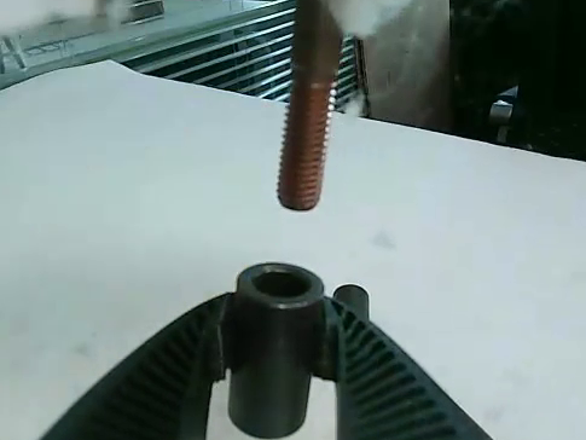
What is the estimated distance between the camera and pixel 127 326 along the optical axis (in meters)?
0.27

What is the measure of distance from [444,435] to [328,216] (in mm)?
282

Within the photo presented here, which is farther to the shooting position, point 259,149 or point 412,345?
point 259,149

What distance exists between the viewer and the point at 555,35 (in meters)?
0.68

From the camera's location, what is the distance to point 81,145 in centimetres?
48.5

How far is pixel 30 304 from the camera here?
0.29 m

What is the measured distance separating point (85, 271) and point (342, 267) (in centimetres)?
14.7

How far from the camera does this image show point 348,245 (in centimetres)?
33.3

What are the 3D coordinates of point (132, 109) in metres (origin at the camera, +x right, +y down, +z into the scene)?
(-0.167, -0.115, 0.569)

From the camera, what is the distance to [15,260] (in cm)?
32.7

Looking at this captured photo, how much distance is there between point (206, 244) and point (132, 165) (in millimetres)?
148

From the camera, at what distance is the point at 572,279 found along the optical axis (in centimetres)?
29.9

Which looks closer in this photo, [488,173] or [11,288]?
[11,288]

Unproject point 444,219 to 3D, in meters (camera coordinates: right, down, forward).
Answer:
(0.099, 0.000, 0.358)

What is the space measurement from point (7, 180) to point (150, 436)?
402mm

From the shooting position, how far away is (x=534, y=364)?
0.806 ft

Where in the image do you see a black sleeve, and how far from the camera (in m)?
(277, 351), 0.118 m

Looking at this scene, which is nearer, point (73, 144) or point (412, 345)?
point (412, 345)
